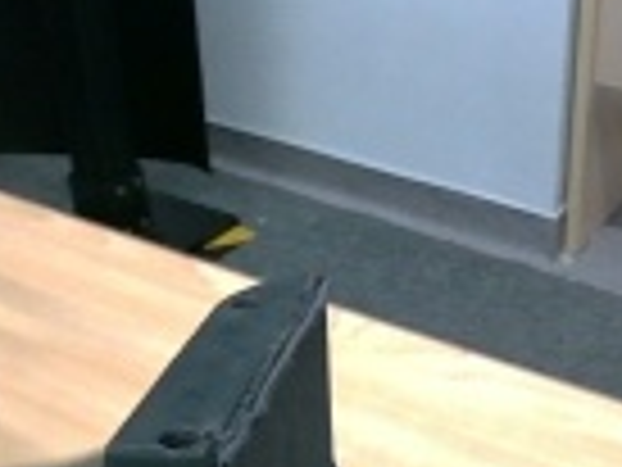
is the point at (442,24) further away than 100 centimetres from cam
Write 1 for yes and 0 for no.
1
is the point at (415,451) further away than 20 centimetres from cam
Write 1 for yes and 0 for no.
1
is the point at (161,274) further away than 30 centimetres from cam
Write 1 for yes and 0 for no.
1
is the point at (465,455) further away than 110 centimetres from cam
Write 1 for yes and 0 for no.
0
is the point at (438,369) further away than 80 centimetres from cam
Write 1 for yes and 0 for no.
0
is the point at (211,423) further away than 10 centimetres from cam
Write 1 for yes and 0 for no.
0
